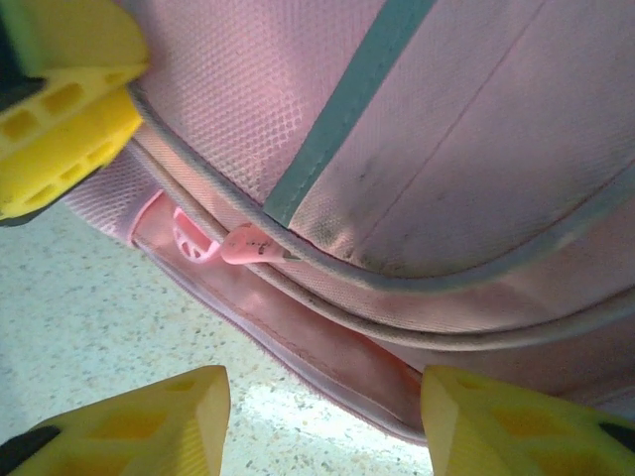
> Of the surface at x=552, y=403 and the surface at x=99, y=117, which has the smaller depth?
Should be the surface at x=552, y=403.
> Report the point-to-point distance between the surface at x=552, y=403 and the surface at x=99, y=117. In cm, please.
approx 12.9 cm
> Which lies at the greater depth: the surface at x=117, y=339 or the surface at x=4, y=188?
Looks like the surface at x=117, y=339.
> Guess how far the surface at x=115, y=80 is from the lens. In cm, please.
9.8 cm from the camera.
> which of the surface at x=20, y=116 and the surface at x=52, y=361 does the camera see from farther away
The surface at x=52, y=361 is further away.
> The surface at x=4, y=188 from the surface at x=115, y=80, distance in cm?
Somewhere around 4.0 cm.
